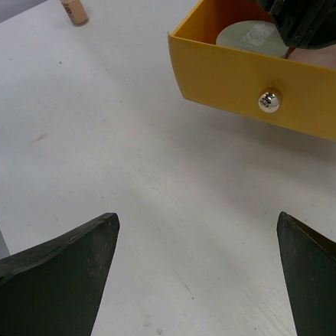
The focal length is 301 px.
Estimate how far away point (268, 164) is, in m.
0.402
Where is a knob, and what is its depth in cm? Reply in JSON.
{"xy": [269, 99], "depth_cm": 27.3}
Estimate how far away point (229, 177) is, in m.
0.400
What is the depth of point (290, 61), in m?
0.245
